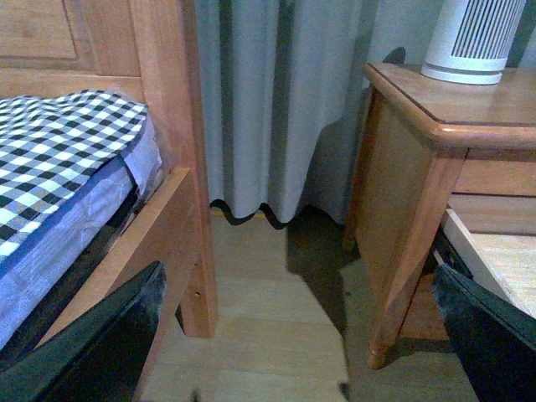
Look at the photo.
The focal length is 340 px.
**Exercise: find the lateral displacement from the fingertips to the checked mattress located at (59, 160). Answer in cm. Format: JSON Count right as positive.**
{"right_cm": -18.4}

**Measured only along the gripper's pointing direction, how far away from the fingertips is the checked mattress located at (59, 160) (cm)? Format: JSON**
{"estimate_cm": 18.3}

